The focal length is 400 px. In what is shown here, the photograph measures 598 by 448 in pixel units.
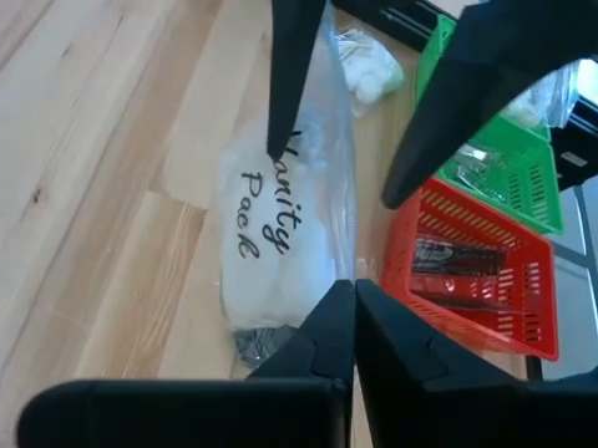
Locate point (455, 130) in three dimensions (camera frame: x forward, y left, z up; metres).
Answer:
(0.118, -0.047, 0.028)

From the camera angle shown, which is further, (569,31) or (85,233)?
(85,233)

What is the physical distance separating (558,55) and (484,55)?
0.73 inches

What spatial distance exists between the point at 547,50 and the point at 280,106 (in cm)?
7.3

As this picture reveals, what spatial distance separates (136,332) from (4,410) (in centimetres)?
7.2

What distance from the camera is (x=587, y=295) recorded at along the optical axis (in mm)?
1774

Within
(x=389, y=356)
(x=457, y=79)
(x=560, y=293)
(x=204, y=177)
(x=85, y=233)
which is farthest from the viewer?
(x=560, y=293)

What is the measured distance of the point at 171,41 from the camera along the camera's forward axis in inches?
13.74

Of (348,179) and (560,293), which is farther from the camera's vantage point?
(560,293)

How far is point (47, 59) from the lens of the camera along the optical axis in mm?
300

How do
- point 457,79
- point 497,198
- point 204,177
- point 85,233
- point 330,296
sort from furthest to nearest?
point 497,198 > point 204,177 > point 85,233 > point 457,79 > point 330,296

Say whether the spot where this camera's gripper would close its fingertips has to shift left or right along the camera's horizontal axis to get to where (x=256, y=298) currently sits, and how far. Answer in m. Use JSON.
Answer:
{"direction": "left", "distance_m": 0.030}

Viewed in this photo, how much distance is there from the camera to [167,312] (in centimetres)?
26.5

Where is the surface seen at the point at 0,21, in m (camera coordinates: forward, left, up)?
(0.297, 0.211, 0.143)

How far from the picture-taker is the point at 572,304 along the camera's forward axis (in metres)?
1.71

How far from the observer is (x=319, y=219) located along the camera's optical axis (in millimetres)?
120

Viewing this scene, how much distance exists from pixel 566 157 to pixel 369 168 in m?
0.39

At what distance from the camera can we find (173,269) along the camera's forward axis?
0.911ft

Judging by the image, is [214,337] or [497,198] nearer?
[214,337]

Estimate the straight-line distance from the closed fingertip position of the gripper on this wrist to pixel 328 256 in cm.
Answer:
1.6

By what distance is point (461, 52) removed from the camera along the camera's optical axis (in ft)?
0.40

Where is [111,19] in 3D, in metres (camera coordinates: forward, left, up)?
(0.334, 0.151, 0.166)

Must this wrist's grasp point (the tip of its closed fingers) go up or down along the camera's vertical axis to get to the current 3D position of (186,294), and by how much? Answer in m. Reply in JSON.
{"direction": "down", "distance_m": 0.027}

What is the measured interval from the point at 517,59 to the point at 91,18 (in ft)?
1.10

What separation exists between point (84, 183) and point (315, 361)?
263 millimetres

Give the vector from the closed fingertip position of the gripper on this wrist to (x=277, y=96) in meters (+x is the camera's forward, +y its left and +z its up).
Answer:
(0.006, 0.022, 0.056)

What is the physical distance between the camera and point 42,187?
0.27 m
